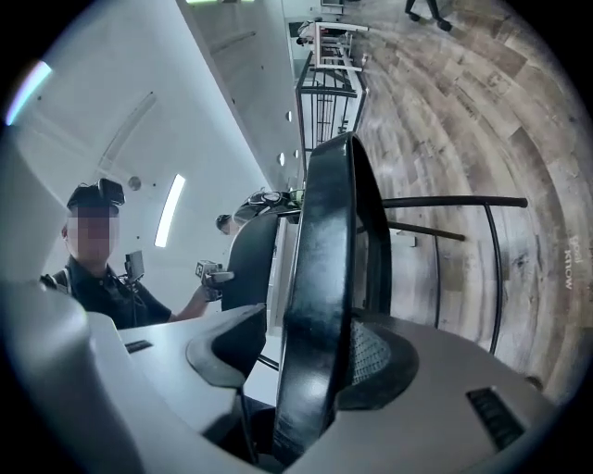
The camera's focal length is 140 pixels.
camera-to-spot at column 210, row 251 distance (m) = 3.9
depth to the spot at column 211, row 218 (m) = 3.7
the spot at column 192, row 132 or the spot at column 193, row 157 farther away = spot at column 193, row 157
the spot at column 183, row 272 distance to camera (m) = 2.9
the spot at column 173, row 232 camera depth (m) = 2.5
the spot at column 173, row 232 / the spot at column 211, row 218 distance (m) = 1.3
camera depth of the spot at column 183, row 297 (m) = 2.8
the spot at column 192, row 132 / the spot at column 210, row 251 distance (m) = 3.2
